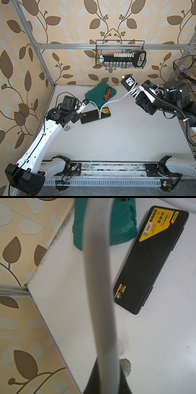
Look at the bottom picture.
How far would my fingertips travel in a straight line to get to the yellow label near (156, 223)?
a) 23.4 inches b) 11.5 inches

b

